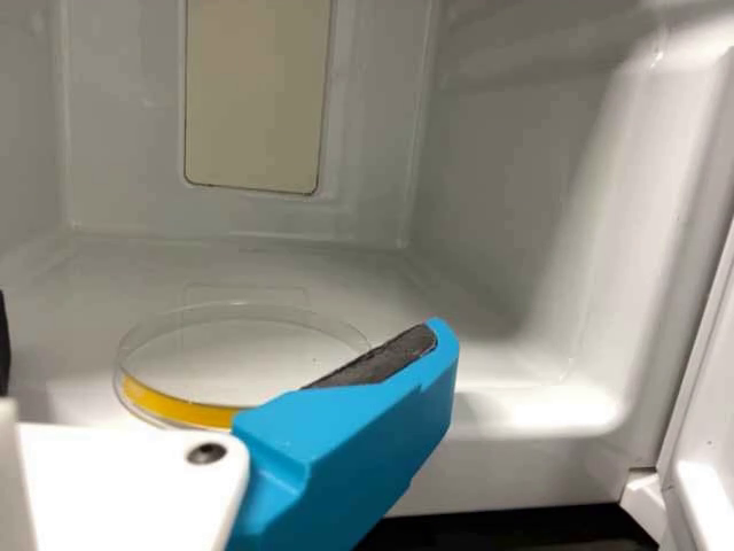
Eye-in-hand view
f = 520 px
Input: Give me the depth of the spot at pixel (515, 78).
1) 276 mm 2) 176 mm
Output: 1) 276 mm
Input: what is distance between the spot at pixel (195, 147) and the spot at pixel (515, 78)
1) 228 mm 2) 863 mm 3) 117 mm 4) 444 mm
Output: 1) 228 mm
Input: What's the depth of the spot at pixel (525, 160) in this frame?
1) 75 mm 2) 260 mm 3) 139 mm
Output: 2) 260 mm
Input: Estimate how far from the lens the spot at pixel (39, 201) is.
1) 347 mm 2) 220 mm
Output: 1) 347 mm
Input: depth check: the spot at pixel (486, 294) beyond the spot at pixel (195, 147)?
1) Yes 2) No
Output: 2) No
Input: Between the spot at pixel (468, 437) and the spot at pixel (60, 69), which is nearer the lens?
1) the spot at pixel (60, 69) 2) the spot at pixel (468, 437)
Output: 2) the spot at pixel (468, 437)
